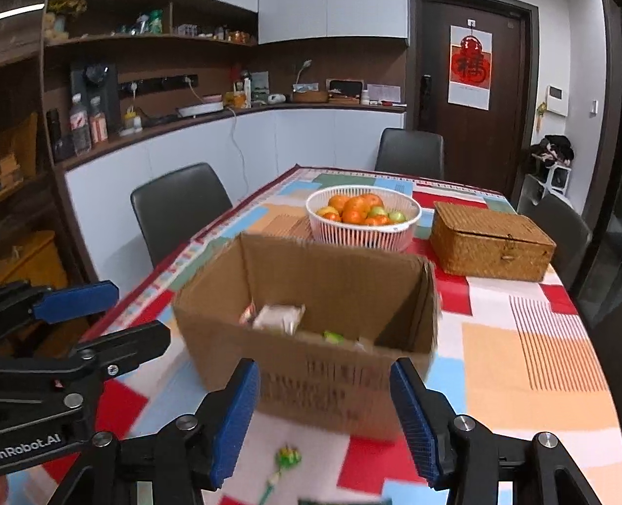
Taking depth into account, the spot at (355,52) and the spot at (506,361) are 2.19 m apart.
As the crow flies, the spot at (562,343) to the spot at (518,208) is 2.03 m.
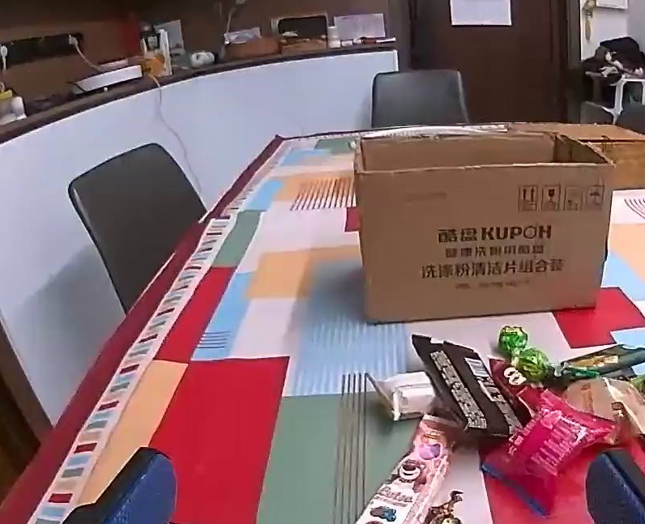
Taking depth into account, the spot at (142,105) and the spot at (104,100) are 0.24 m apart.
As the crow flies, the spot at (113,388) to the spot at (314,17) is 2.23 m.
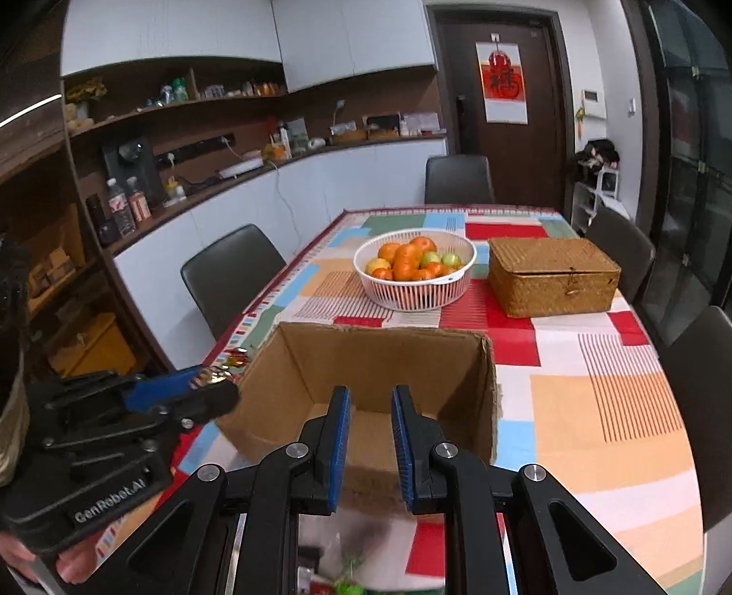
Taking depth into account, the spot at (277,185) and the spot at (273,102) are 1.01 m apart.
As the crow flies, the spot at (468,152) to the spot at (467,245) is 1.81 m.
